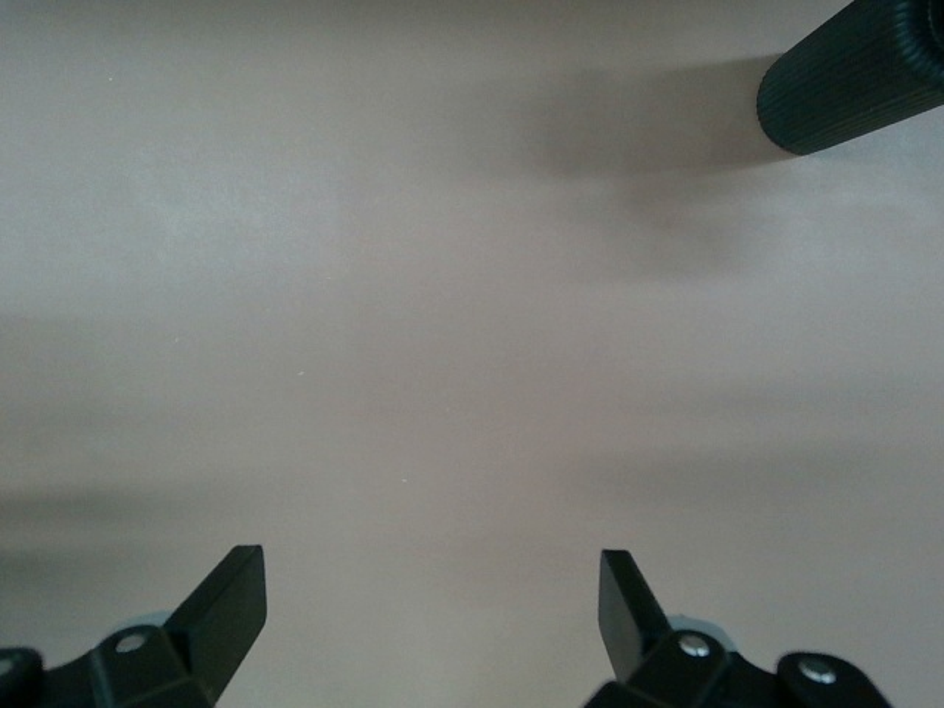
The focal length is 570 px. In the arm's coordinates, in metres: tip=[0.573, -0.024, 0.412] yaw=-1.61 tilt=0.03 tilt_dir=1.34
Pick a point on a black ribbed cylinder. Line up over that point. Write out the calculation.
Black ribbed cylinder: at (866, 73)
Spot straight below the gripper: (473, 370)
Error right in the picture ≈ 0.272 m
Error up in the picture ≈ 0.221 m
Picture right, in the arm's axes = (cos(yaw), sin(yaw)) = (cos(-1.61), sin(-1.61)) = (-0.039, -0.999)
Picture up, in the arm's axes = (-sin(yaw), cos(yaw)) = (0.999, -0.039)
Move = error right × picture right + error up × picture up = 0.272 × (-0.039, -0.999) + 0.221 × (0.999, -0.039) = (0.210, -0.280) m
Target = tip + move = (0.573, -0.024) + (0.210, -0.280) = (0.783, -0.304) m
Length of the move = √(0.210² + (-0.280)²) = 0.350 m
Lined up before moving (within 0.02 m)? 0.350 ≥ 0.02, so no
